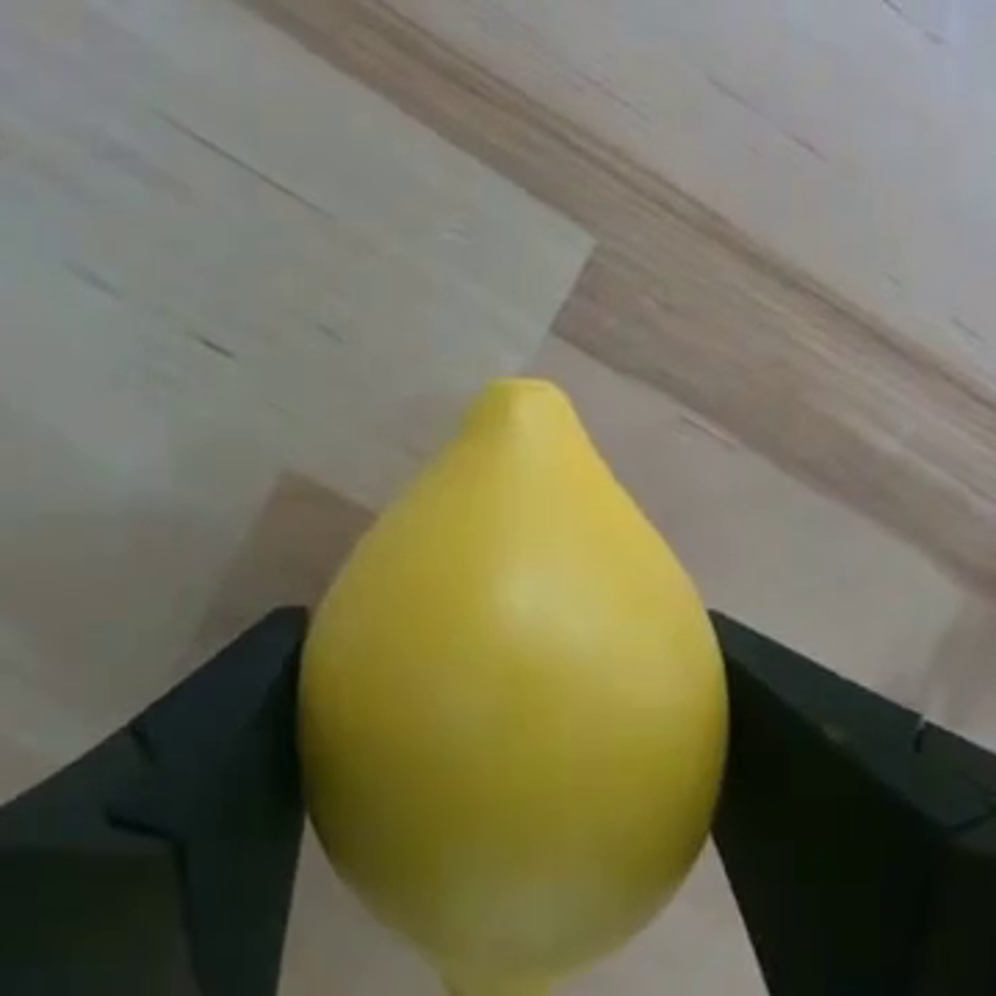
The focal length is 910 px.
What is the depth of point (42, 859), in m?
0.04
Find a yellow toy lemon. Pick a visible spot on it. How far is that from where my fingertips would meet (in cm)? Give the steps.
Where the fingertips would meet: pixel (522, 652), depth: about 10.9 cm
Yellow toy lemon: pixel (513, 734), depth: about 7.7 cm
Forward = object depth - fingertip depth = 7.7 - 10.9 = -3.2 cm
Right of the fingertips: about -0.4 cm
Down from the fingertips: about 0.2 cm
Total distance = sqrt(forward^2 + right^2 + down^2) = sqrt((-3.2)^2 + (-0.4)^2 + 0.2^2) = 3.2 cm
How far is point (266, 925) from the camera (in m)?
0.08
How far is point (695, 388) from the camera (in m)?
0.12
